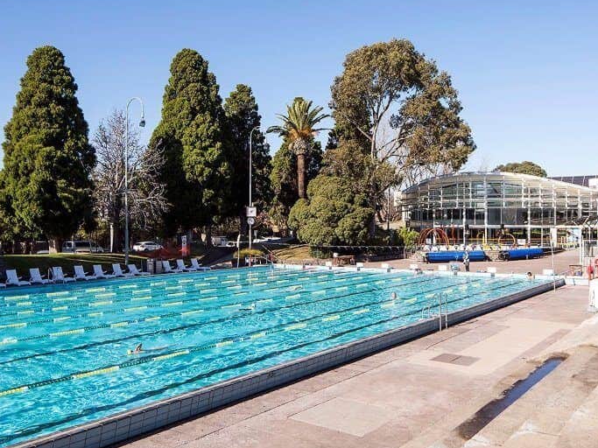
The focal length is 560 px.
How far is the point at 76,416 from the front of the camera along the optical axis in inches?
378

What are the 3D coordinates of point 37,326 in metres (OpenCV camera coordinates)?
(-7.76, 3.06, 17.39)

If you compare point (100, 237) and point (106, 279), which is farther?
point (100, 237)

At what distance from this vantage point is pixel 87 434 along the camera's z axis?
7.34 metres

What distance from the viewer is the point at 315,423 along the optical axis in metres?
8.25

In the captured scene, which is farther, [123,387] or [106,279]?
[106,279]

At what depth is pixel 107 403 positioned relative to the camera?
10224 millimetres

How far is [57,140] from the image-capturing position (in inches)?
1372

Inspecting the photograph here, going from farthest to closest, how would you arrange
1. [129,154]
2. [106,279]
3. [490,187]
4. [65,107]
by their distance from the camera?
1. [490,187]
2. [129,154]
3. [65,107]
4. [106,279]

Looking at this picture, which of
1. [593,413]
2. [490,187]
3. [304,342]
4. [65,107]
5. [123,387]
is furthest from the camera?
[490,187]

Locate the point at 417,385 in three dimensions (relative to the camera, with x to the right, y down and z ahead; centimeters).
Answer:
(215, 292, 1009)

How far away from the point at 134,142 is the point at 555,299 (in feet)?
102

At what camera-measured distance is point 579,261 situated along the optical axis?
3682cm

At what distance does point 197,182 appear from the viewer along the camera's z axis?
1685 inches

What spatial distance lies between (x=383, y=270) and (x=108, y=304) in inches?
662

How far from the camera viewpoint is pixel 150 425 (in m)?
8.11

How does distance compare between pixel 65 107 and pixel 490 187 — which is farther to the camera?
pixel 490 187

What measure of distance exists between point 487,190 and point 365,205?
14.4m

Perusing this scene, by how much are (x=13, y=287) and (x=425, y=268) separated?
21906mm

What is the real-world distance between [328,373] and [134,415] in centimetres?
434

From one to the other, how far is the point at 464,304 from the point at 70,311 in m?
13.9

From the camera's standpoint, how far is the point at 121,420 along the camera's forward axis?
772cm

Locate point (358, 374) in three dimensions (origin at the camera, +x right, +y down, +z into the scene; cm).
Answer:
(118, 296, 1101)
